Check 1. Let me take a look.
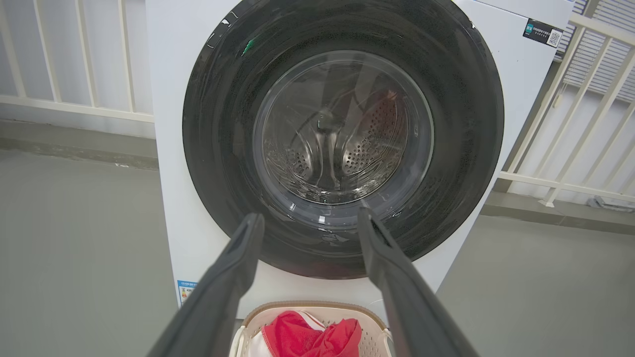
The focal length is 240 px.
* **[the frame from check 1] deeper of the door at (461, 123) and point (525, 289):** Point (525, 289)
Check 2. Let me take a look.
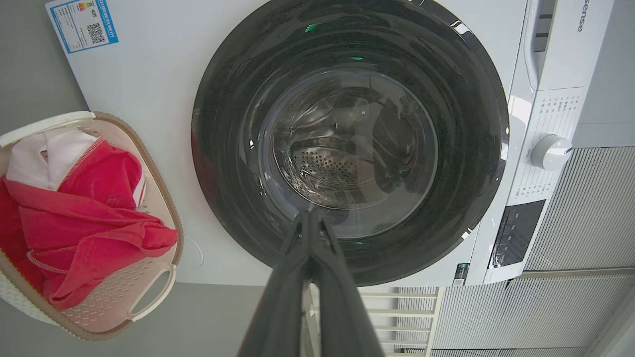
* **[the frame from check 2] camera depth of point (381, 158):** 15.6 inches
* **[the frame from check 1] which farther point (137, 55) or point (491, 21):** Point (137, 55)
